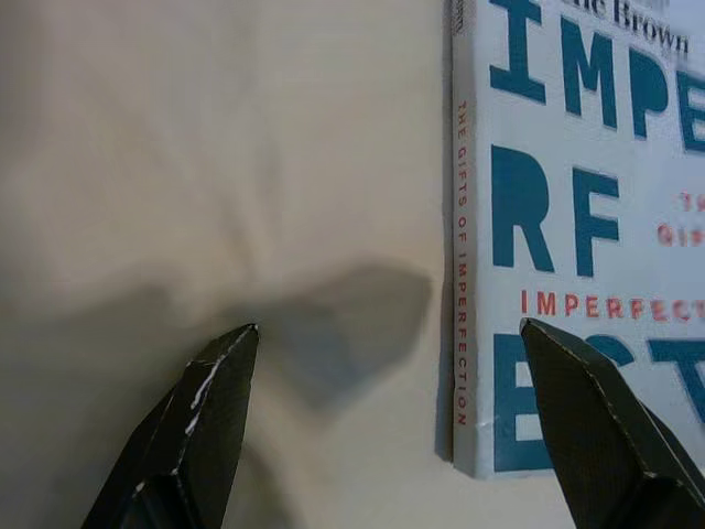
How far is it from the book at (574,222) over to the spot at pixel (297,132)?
around 0.088 m
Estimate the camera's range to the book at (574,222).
around 0.140 m
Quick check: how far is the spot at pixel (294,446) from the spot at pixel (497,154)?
around 0.097 m
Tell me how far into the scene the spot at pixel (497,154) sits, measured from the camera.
around 0.131 m
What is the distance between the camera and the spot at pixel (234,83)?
around 0.110 m
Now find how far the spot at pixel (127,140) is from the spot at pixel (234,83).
around 0.029 m
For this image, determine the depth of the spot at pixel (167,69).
around 0.103 m
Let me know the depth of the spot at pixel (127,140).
around 0.098 m
